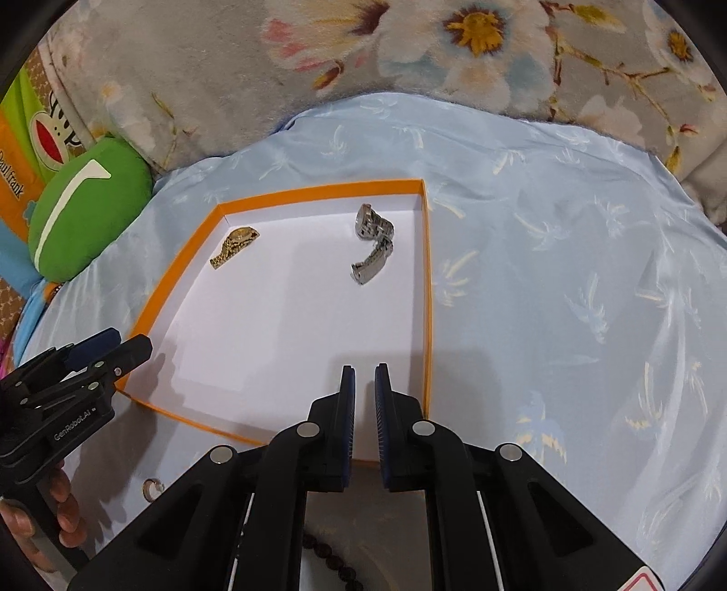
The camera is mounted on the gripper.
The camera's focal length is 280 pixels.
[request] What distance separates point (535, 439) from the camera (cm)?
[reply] Depth: 11.1 cm.
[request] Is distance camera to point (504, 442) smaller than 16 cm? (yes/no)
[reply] Yes
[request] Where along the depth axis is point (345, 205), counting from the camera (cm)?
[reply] About 23.5 cm.
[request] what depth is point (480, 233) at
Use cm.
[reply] It's about 20.1 cm away.
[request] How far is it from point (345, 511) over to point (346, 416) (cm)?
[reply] approx 6.3 cm
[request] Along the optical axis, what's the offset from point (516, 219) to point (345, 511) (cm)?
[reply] Approximately -9.8 cm.
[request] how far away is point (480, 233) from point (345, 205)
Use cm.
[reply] roughly 11.7 cm
